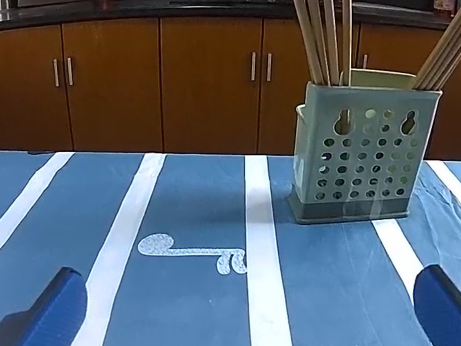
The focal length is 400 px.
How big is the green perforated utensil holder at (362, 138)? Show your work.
Actual size: about 15.5 cm
Opposite edges: (358, 220), (371, 71)
Apparent size = sqrt((371 - 358)^2 + (220 - 71)^2) = 150 px
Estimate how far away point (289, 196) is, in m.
0.433
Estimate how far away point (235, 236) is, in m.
0.372
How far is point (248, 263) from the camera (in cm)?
33.6
